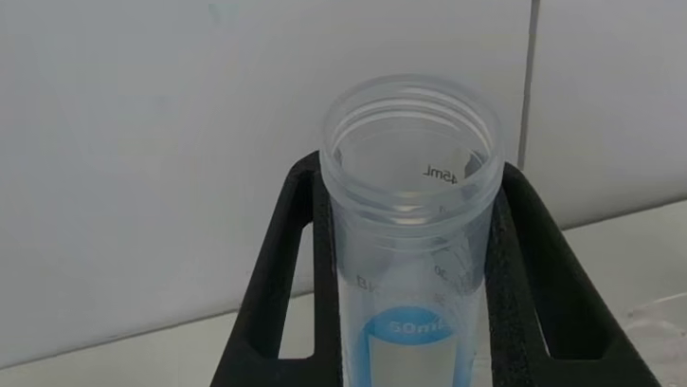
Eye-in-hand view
nearest to cam (point (141,381)|point (396,37)): point (396,37)
point (212,101) or point (151,254) farther away: point (151,254)
depth at point (142,73) (millimetres): 250
estimated 3D distance, point (142,73) to point (151,254) (millimetres): 109
distance point (25,117) to point (396,37) (millimetres): 159
camera range to point (25,117) (millimetres): 254
point (368,37) distance from viewpoint (millimetres): 259
